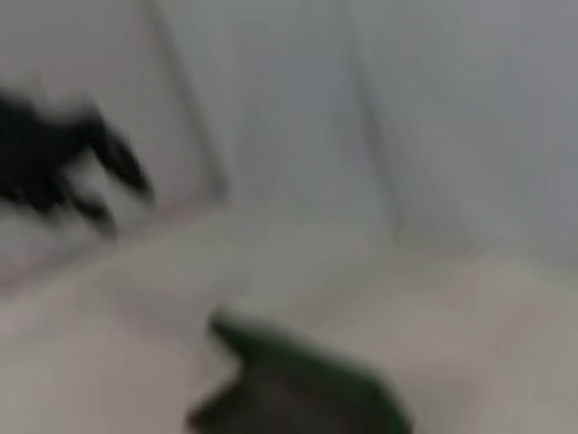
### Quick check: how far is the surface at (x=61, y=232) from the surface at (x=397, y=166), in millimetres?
531 mm or so.

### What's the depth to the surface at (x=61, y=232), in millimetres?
Depth: 843 mm.

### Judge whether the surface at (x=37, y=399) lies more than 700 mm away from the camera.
No.

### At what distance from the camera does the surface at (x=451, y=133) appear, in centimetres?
Maybe 53.0 cm.

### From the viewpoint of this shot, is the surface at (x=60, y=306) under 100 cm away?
Yes.

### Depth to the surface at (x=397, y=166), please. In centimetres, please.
Estimated at 61.0 cm.

